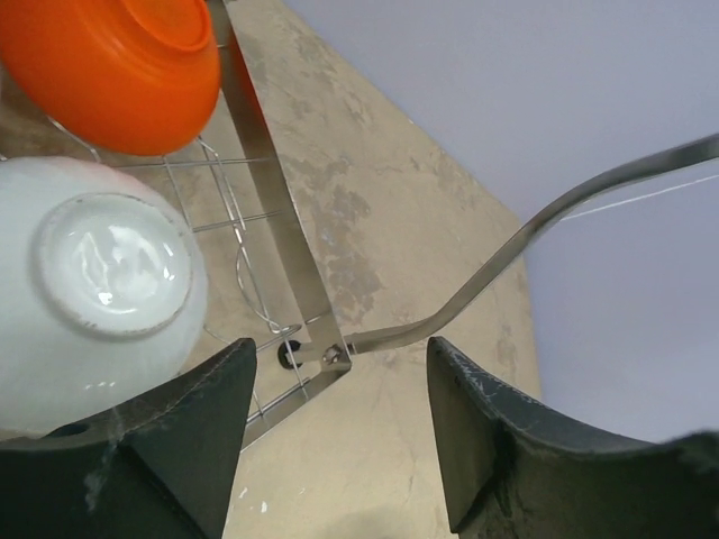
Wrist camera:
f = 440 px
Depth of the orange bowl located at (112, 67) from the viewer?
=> Roughly 19.7 centimeters.
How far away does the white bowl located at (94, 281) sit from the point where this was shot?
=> Roughly 14.8 centimeters.
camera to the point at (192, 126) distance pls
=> Roughly 24.5 centimeters.
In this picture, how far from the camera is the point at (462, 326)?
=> Roughly 60.9 centimeters.
